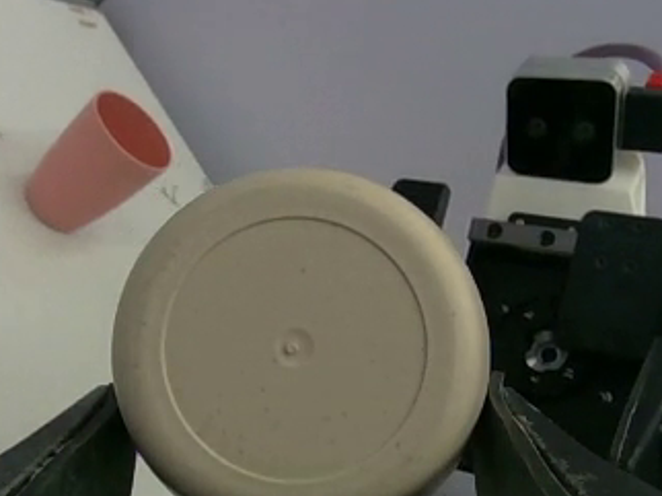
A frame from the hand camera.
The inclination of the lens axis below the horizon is 21 deg.
